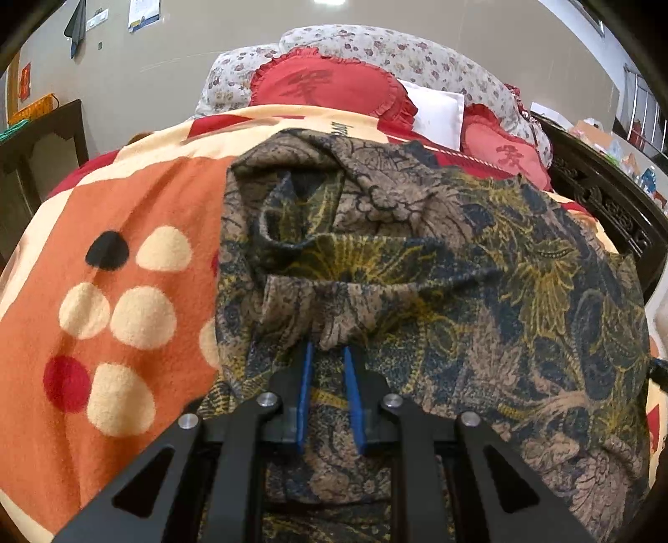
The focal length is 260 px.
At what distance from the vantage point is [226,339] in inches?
3.81

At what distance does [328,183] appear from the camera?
0.14 meters

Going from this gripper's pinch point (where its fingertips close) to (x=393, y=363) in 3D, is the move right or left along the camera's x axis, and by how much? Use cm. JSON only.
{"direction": "right", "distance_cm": 3.0}

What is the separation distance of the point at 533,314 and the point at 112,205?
0.29 metres

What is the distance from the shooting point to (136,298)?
0.315 ft

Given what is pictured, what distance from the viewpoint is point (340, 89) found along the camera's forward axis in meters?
0.44

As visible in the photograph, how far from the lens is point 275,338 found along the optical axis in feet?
0.34

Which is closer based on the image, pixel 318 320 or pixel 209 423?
pixel 209 423

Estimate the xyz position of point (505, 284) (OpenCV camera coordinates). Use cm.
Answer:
(10.5, -0.1, 12.0)

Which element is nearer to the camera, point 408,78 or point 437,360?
point 437,360

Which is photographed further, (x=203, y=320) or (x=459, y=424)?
(x=203, y=320)

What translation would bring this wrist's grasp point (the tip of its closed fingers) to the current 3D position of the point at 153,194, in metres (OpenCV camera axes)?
(-0.115, -0.096, 0.007)

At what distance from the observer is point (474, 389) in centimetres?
9.4

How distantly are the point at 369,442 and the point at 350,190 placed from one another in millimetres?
123

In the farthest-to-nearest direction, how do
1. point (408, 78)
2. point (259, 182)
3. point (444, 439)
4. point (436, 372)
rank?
point (408, 78) > point (259, 182) > point (436, 372) > point (444, 439)

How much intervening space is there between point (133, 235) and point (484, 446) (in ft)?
0.61

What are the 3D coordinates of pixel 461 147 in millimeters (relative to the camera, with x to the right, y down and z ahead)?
(419, -419, 612)

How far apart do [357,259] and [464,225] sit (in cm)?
7.9

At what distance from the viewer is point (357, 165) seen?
0.14 metres

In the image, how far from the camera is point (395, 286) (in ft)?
0.35

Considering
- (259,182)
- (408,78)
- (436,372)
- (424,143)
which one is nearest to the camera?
(436,372)

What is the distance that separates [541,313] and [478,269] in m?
0.06

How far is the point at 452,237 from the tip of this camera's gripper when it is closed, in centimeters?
9.6

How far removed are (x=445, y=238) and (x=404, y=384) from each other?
0.271 feet

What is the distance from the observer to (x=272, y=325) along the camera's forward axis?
10.1 cm

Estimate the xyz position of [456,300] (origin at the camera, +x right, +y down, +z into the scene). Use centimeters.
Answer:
(6.5, 0.7, 11.2)

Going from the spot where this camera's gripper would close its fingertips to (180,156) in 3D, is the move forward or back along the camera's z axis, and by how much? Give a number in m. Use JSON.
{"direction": "forward", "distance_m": 0.036}
